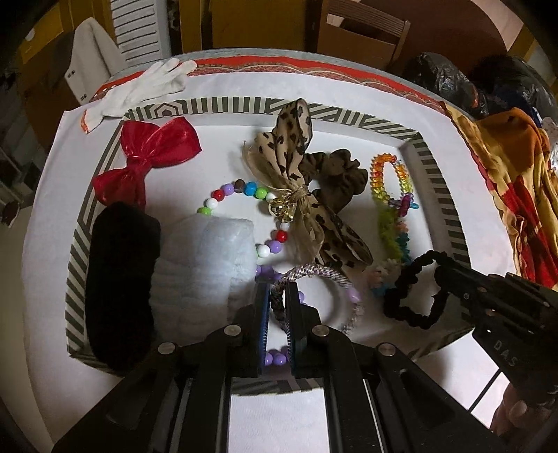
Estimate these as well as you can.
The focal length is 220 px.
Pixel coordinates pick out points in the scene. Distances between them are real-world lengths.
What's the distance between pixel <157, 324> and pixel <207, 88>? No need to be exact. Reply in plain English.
It's about 0.28 m.
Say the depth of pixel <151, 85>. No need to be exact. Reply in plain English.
Pixel <151, 85> sits about 0.21 m away.
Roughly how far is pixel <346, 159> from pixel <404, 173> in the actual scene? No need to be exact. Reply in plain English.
Estimated: 0.09 m.
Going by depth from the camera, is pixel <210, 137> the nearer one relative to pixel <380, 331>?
no
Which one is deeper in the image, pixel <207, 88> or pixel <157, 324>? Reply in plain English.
Farther: pixel <207, 88>
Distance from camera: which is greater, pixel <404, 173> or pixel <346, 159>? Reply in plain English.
Pixel <404, 173>, I'd say.
